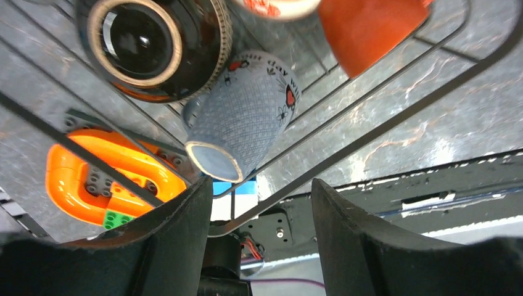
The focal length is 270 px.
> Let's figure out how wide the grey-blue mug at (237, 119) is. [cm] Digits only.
6.0
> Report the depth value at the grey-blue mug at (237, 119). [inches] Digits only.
6.9
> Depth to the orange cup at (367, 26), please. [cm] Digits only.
16.6
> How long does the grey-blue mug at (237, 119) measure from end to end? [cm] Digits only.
10.1
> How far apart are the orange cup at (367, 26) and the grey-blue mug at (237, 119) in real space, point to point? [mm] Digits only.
102
